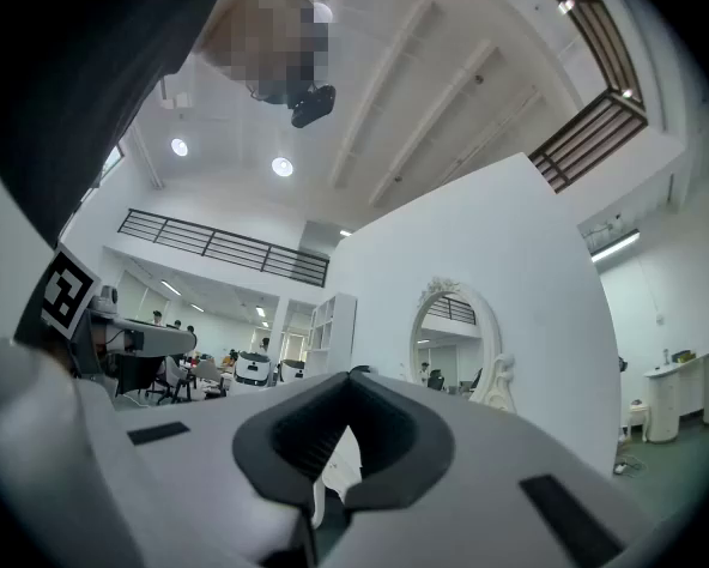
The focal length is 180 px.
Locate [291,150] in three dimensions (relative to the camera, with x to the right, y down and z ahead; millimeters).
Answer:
(-1707, -3665, 4162)

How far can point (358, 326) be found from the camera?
1876 mm

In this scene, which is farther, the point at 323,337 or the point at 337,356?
the point at 323,337

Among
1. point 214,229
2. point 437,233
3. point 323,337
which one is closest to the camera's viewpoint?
point 437,233

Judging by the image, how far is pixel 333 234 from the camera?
568.0 centimetres

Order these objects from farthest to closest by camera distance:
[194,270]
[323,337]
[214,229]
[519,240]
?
[214,229]
[194,270]
[323,337]
[519,240]

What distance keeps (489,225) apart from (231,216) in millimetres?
5530

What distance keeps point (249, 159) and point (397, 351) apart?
6197mm

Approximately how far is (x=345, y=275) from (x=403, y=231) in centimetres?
151.1

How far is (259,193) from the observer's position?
15.928ft

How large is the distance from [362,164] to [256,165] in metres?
3.15

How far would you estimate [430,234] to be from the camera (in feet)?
3.79

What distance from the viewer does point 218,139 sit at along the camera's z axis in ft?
11.91

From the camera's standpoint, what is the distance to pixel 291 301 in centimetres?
402.9

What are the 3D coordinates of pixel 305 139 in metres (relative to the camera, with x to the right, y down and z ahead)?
(-1.257, -3.788, 3.932)

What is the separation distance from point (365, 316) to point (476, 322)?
114.5 cm

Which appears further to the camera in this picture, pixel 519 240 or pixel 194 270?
pixel 194 270

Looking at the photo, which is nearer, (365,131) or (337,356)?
(337,356)

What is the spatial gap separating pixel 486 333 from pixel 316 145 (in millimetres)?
5449

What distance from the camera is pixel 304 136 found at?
3.85 m

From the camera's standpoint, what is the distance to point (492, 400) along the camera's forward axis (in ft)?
1.61

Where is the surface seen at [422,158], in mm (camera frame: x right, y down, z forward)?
(1856, -3436, 4238)

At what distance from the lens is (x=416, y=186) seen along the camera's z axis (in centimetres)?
496.3
